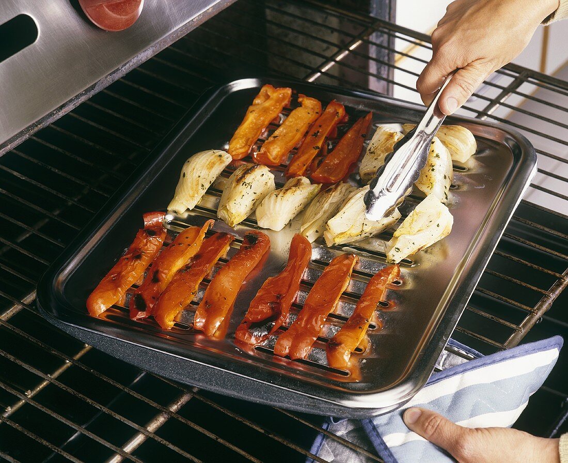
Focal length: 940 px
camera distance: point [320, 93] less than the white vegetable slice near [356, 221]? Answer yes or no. no
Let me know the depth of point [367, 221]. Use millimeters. 921 millimeters
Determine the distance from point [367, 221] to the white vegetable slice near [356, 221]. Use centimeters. 1.3 centimeters
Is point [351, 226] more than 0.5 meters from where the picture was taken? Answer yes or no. yes
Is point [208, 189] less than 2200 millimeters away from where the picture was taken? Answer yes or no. yes
